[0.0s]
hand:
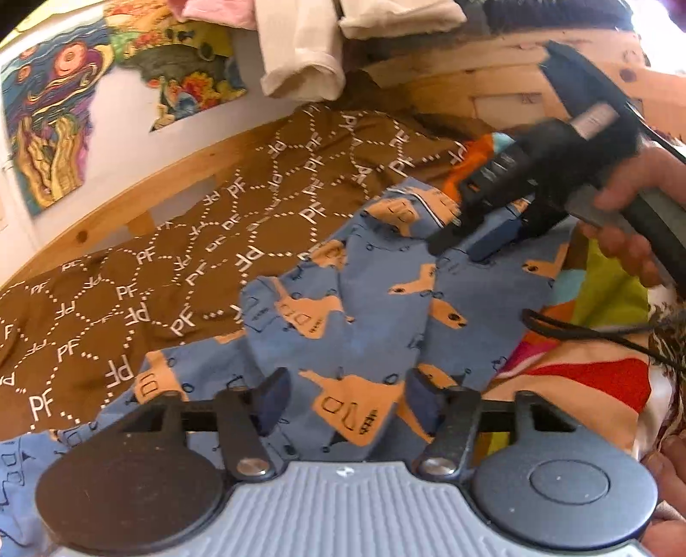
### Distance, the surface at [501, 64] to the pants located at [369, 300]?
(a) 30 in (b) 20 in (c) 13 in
(b)

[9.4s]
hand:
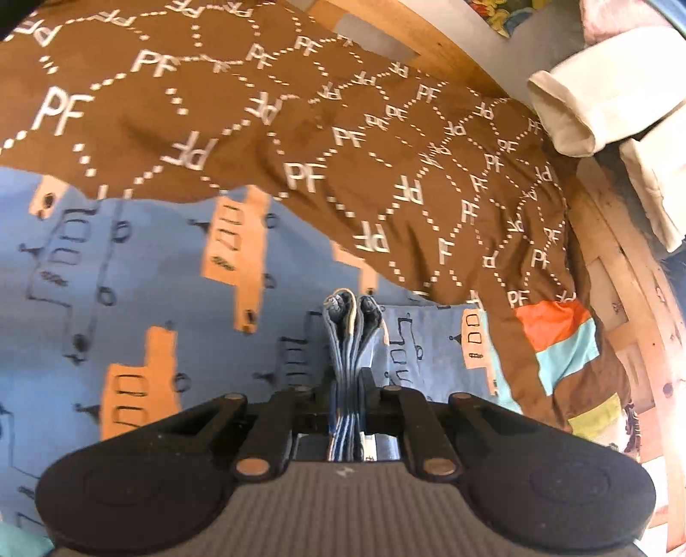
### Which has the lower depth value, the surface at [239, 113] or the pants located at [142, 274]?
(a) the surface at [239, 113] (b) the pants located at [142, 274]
(b)

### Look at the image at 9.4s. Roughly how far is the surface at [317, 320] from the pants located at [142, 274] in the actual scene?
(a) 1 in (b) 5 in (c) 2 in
(b)

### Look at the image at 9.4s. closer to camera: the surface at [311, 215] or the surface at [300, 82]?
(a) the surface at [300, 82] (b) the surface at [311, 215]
(b)

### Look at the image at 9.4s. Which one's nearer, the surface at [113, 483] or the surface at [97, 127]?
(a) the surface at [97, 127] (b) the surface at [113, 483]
(b)

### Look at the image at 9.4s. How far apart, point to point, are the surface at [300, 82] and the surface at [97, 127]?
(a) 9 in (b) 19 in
(a)

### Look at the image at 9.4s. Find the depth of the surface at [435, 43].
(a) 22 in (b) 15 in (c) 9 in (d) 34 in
(b)

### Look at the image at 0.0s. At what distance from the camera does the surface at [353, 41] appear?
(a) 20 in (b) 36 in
(a)

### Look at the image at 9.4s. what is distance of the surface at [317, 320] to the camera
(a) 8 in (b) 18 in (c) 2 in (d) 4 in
(a)

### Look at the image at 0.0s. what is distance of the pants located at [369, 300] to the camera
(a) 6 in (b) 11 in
(b)

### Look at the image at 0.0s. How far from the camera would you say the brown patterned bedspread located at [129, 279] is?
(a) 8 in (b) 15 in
(b)

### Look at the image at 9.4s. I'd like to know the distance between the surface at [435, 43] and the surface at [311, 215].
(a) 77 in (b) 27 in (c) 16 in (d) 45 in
(c)

